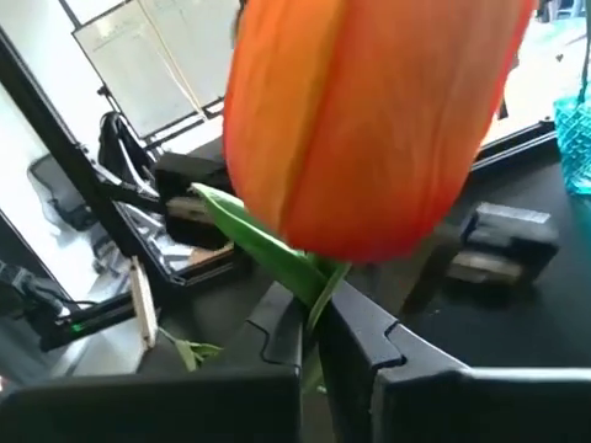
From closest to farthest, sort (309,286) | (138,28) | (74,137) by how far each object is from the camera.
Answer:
(309,286), (74,137), (138,28)

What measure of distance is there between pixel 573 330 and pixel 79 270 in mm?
3469

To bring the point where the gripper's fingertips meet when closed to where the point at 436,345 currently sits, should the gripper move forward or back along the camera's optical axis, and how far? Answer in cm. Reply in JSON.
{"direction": "forward", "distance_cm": 28.7}

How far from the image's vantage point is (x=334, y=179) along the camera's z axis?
71mm

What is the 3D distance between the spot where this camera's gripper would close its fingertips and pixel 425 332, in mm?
343

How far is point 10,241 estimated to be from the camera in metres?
2.546

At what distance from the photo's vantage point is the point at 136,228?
0.652 meters

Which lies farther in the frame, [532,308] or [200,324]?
[200,324]

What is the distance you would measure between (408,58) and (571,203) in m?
0.533

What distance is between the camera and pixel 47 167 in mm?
3159

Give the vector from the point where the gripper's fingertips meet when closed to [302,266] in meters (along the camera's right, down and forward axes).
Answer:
(-0.005, -0.009, -0.025)

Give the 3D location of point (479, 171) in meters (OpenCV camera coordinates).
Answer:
(0.286, -0.078, 0.631)

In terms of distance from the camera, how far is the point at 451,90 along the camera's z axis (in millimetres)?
66

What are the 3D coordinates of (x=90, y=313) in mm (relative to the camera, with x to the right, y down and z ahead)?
(-392, 175, 748)

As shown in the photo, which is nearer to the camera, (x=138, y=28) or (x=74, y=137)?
(x=74, y=137)

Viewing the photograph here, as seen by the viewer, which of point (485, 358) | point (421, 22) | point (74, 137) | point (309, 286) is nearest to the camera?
point (421, 22)

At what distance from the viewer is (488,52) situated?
0.065 meters

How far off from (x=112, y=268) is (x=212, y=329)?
10.694ft

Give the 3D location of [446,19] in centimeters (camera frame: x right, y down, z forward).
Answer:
(2.3, -3.1, 6.2)

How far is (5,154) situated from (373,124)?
354.5 centimetres

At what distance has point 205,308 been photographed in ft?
2.085

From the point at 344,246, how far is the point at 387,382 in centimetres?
2.7

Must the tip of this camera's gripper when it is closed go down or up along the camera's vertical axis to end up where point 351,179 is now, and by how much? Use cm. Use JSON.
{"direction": "up", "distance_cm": 2.6}

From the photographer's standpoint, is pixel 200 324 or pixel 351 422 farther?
pixel 200 324

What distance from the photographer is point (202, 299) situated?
2.173 feet

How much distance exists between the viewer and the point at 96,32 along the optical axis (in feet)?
9.538

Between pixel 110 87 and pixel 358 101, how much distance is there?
348.5cm
